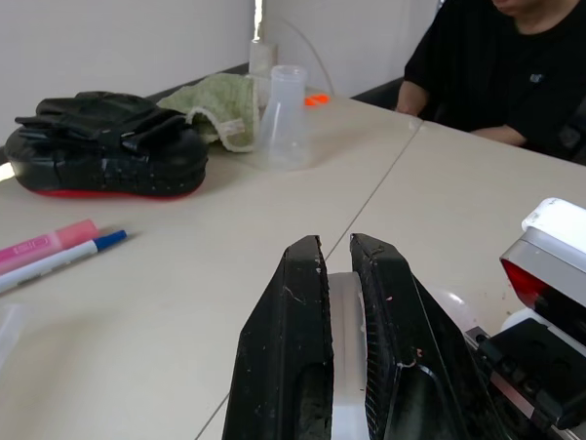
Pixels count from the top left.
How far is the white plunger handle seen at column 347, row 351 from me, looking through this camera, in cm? I'd estimate 7.4 centimetres.
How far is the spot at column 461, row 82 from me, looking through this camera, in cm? I'd estimate 100.2 centimetres.
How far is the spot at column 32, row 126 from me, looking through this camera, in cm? I'd estimate 44.5 centimetres.
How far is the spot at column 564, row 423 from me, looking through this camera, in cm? I'd estimate 12.3 centimetres.
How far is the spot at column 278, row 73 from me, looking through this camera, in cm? I'd estimate 49.8 centimetres.
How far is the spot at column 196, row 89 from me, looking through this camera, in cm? I'd estimate 59.6 centimetres.
